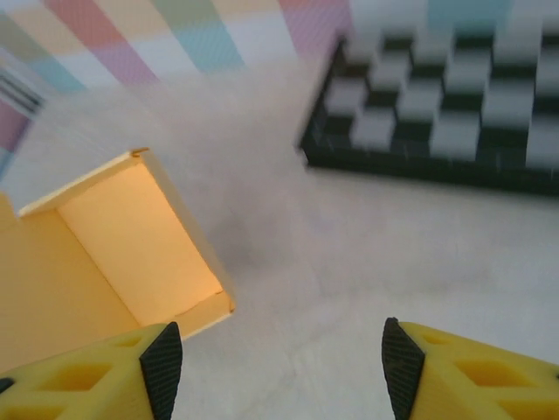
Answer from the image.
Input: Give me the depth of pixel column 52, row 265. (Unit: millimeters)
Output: ~250 millimeters.
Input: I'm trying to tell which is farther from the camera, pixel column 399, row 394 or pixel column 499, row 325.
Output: Pixel column 499, row 325.
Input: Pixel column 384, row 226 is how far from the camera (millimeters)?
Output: ~358 millimeters.
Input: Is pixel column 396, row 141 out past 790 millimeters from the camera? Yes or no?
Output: No.
